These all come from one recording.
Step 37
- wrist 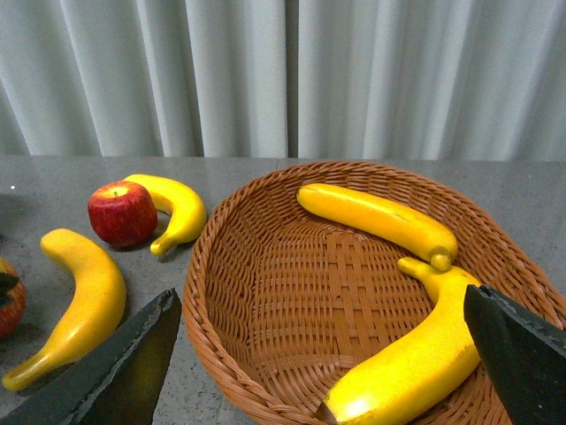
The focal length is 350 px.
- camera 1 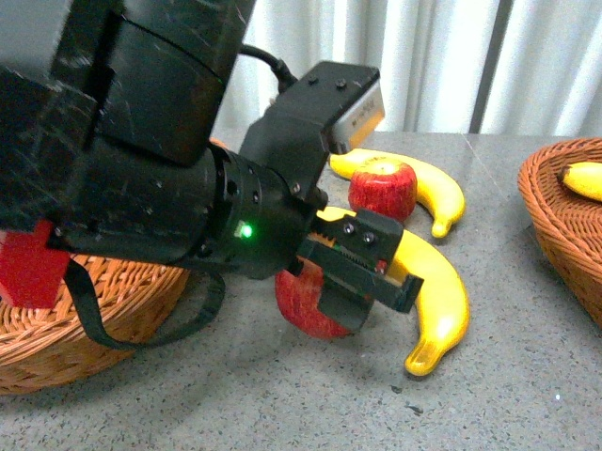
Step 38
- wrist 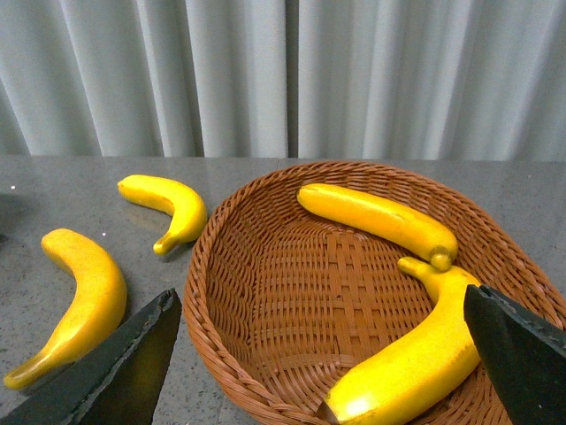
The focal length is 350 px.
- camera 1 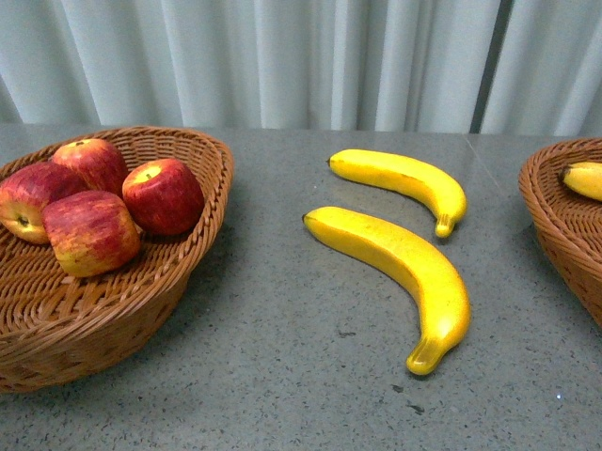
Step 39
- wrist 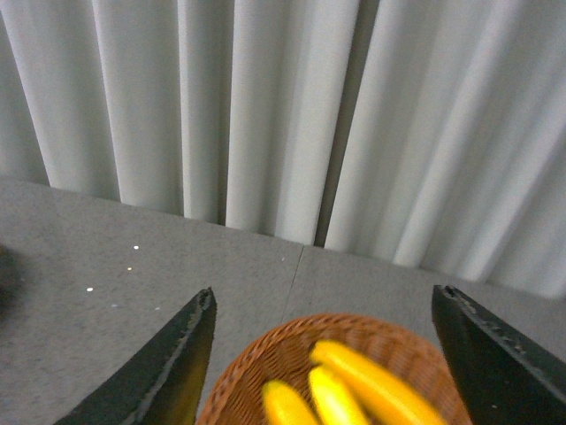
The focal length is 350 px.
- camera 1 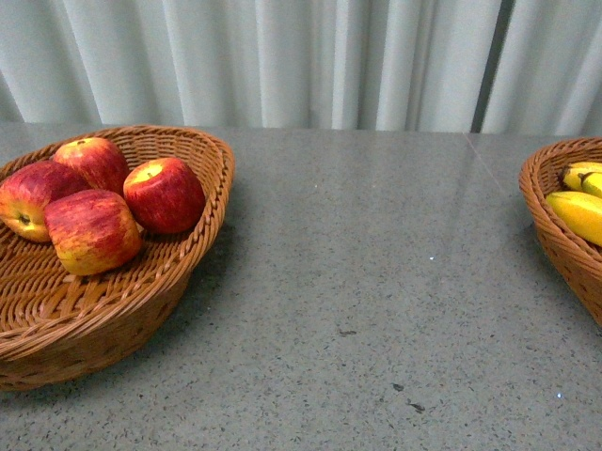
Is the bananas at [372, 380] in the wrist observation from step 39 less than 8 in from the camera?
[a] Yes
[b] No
[b] No
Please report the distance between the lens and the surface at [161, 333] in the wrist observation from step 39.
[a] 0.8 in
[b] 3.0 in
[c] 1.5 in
[b] 3.0 in
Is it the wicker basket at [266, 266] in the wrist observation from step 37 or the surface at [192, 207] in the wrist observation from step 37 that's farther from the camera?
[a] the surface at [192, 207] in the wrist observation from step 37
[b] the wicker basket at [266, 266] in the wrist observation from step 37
[a] the surface at [192, 207] in the wrist observation from step 37
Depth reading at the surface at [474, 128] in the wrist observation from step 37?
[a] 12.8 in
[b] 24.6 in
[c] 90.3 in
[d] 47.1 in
[b] 24.6 in
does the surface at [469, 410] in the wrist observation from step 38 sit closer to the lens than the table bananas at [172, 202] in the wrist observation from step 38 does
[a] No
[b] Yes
[b] Yes
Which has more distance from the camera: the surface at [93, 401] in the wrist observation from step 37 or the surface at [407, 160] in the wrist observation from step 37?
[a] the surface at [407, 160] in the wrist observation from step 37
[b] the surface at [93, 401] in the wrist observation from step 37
[a] the surface at [407, 160] in the wrist observation from step 37
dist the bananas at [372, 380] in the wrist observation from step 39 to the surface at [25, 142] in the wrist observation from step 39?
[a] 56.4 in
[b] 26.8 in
[b] 26.8 in
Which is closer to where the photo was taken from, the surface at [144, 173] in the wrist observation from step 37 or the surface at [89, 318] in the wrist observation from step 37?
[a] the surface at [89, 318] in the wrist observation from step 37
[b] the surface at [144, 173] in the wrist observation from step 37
[a] the surface at [89, 318] in the wrist observation from step 37
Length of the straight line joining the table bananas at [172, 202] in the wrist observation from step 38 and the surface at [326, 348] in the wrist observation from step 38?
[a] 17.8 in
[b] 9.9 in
[b] 9.9 in
